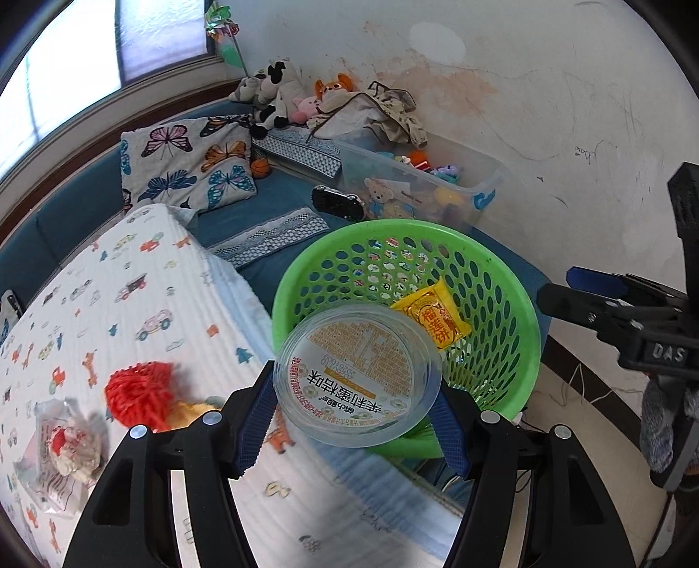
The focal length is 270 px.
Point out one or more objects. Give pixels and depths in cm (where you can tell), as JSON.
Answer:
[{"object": "red mesh ball", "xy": [140, 393]}, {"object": "green basket", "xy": [516, 280], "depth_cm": 26.9}, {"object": "car-print quilt", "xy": [131, 306], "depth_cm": 24.4}, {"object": "clear plastic cup", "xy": [356, 376]}, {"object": "crumpled clear wrapper", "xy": [61, 450]}]

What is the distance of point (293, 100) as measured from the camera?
886mm

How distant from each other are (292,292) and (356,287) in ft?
0.434

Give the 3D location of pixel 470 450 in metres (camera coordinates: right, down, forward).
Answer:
(0.036, 0.045, 0.065)

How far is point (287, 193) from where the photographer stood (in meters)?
0.941

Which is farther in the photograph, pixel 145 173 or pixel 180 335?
pixel 145 173

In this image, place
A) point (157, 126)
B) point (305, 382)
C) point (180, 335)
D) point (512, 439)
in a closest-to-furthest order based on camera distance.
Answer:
point (512, 439)
point (305, 382)
point (180, 335)
point (157, 126)

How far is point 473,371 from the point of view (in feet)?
1.080

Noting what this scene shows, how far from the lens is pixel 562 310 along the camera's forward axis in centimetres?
11.5

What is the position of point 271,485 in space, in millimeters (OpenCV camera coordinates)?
(-55, 133, 151)

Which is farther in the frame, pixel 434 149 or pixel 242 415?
pixel 434 149

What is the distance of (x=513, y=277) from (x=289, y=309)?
250 millimetres

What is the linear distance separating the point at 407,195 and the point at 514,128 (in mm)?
397

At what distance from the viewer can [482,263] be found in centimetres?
30.0

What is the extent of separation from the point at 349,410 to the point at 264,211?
0.892 m

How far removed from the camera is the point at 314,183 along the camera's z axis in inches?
37.96

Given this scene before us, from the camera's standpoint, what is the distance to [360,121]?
75.8 cm

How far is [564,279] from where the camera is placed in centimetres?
66.4
